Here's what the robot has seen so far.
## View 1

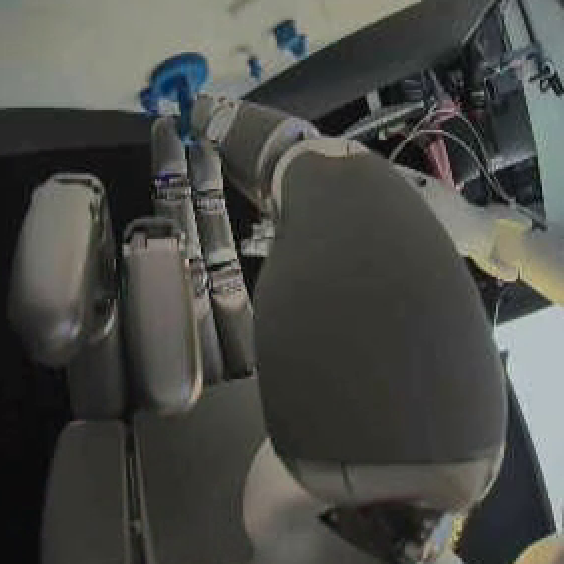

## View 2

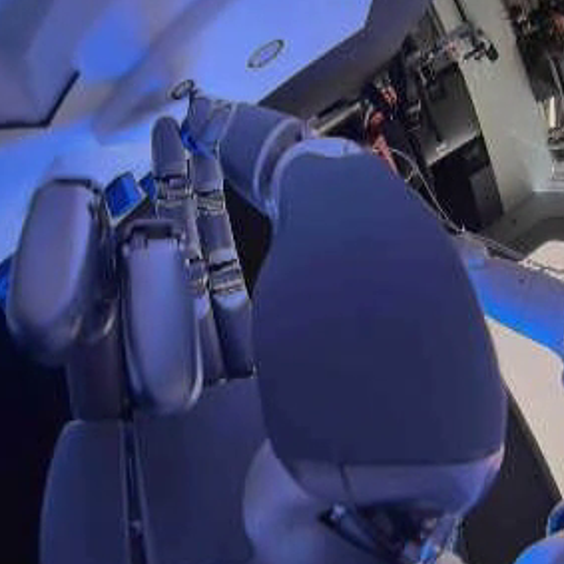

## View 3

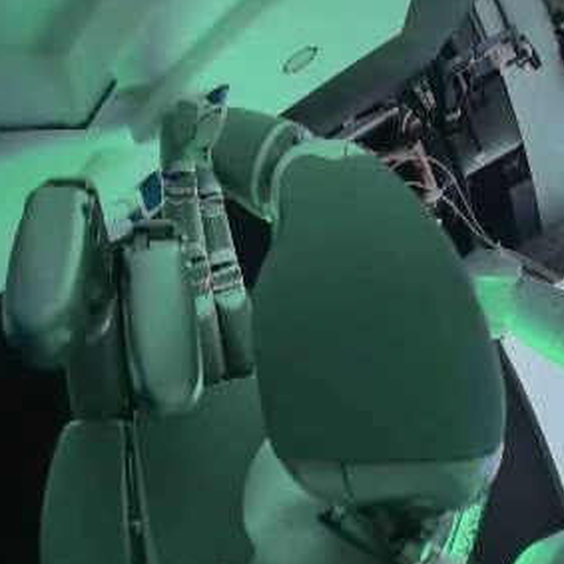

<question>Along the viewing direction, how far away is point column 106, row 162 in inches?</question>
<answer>4.7</answer>
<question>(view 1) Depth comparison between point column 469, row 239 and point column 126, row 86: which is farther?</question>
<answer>point column 469, row 239</answer>
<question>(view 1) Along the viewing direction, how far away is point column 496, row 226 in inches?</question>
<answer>16.3</answer>
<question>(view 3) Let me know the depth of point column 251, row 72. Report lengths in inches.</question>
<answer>4.6</answer>
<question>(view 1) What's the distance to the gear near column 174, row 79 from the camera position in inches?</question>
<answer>8.5</answer>
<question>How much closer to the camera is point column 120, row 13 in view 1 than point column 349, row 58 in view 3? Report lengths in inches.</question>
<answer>2.4</answer>
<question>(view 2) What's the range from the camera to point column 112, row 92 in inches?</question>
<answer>3.2</answer>
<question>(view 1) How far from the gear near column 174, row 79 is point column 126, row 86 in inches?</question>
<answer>2.0</answer>
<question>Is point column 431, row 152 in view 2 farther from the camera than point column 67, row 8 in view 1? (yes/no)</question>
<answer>yes</answer>
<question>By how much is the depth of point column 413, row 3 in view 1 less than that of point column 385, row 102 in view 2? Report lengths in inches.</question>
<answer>12.1</answer>
